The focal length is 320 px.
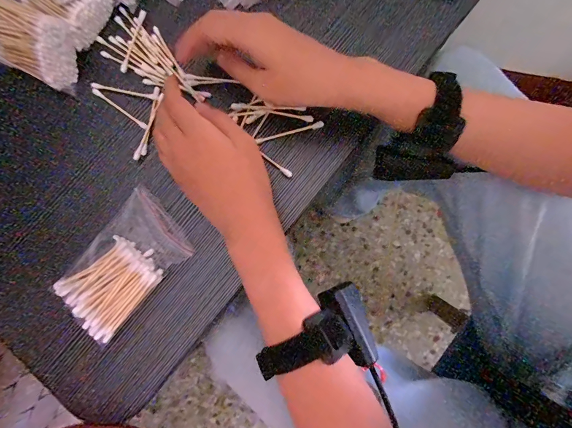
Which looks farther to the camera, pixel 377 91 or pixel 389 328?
pixel 389 328

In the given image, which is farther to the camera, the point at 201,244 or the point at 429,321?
the point at 429,321

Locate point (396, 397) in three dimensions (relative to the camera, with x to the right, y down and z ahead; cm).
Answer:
(11.0, 18.3, 31.7)

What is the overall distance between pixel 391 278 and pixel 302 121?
0.57m

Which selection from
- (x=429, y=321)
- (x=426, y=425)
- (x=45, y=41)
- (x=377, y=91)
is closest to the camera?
(x=377, y=91)

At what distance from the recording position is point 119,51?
1.042ft

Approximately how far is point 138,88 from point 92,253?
0.16 meters

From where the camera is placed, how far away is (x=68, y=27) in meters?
0.29

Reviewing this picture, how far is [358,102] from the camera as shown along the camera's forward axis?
251 millimetres

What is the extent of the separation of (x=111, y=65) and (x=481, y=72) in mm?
369

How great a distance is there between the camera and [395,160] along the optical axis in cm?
29.8

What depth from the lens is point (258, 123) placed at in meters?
0.30

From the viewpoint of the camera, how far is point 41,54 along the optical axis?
0.28 metres

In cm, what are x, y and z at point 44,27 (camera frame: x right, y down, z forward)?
(-20.5, -15.9, 27.0)

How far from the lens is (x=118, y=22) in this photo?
1.062 feet

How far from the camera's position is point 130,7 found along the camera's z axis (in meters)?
0.32

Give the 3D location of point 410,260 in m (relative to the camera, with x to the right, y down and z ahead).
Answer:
(0.302, 0.113, 0.770)

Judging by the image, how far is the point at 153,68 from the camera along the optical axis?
31.2cm

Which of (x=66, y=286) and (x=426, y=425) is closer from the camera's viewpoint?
(x=66, y=286)

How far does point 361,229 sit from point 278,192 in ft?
1.70

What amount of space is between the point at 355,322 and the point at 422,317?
21.56 inches

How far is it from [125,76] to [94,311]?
22.2 cm

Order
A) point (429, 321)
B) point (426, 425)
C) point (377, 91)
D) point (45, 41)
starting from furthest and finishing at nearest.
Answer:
point (429, 321) → point (426, 425) → point (45, 41) → point (377, 91)
